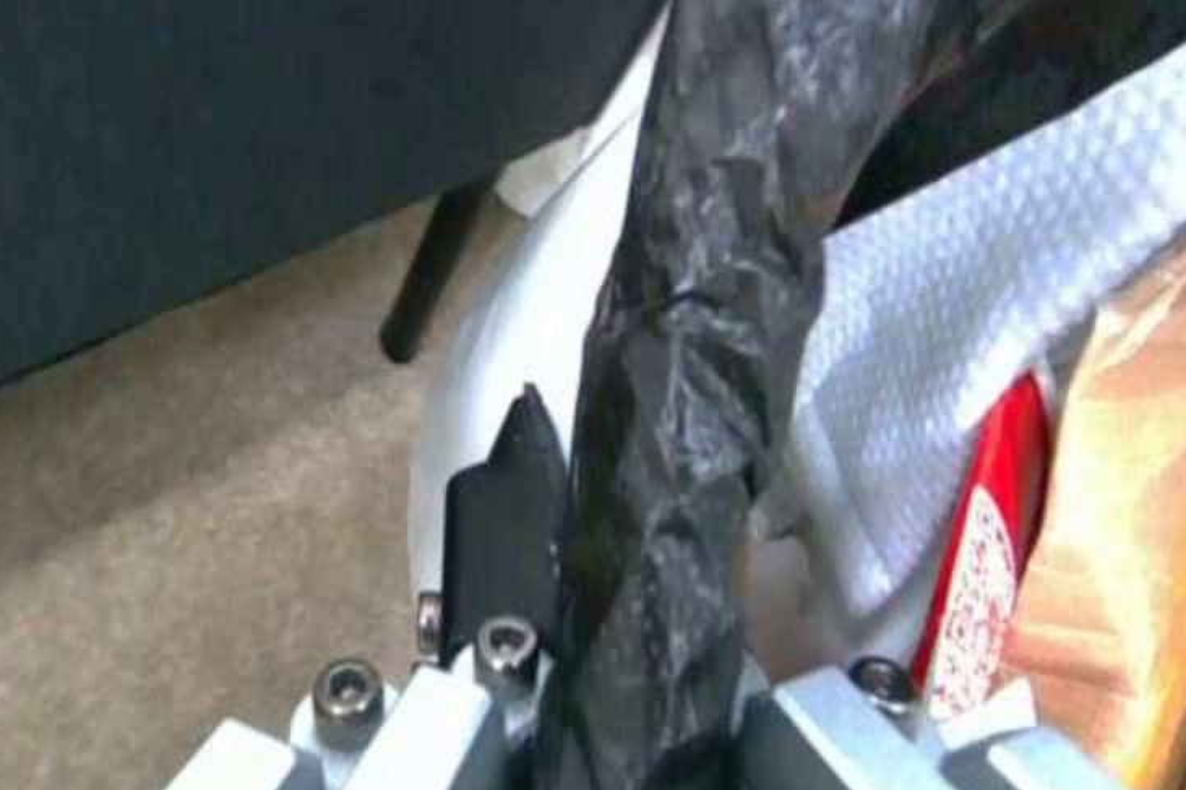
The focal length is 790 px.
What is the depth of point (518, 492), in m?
0.119
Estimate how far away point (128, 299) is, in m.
0.234
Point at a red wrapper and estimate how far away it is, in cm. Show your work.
Pixel: (996, 521)
Endpoints: (952, 535), (1025, 556)
Span in pixels = √((1025 − 952)² + (556 − 535)²) = 76 px
Actual span ≈ 1.4 cm
Distance from the camera = focal length × actual span ÷ span in pixels = 790 × 1.4 ÷ 76 = 14.6 cm
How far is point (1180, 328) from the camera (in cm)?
12.8
